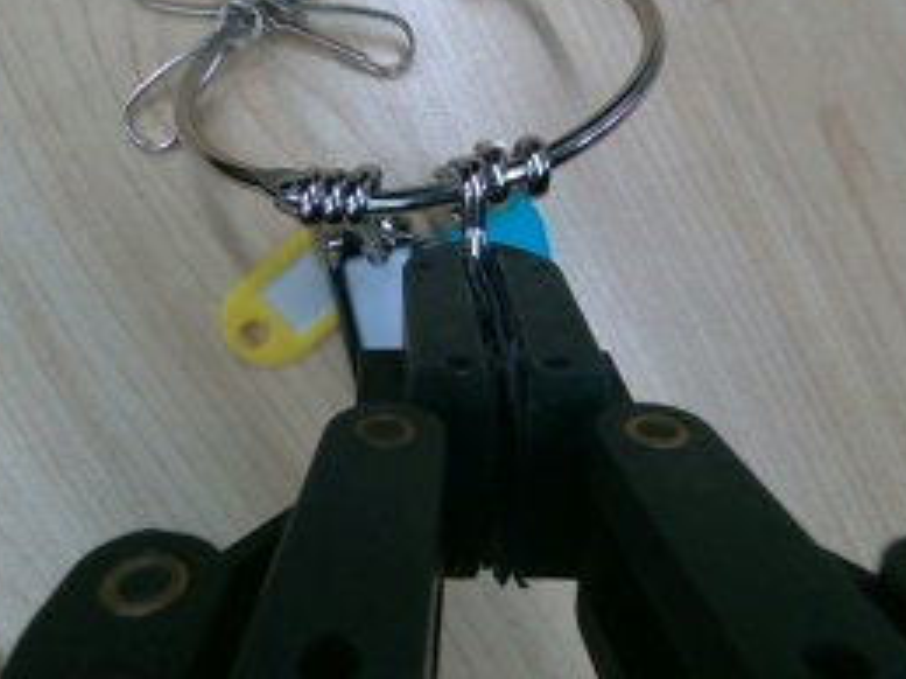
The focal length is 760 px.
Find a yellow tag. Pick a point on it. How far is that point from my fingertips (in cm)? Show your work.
Where the fingertips would meet: at (468, 302), depth ≈ 11.2 cm
Yellow tag: at (281, 313), depth ≈ 16.7 cm
Forward = object depth - fingertip depth = 16.7 - 11.2 = 5.5 cm
Right of the fingertips ≈ -3.7 cm
Down from the fingertips ≈ 0.6 cm
Straight-line distance = sqrt(forward^2 + right^2 + down^2) = sqrt(5.5^2 + (-3.7)^2 + 0.6^2) = 6.7 cm
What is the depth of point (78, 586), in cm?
5.5
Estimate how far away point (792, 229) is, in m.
0.17
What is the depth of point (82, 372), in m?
0.17
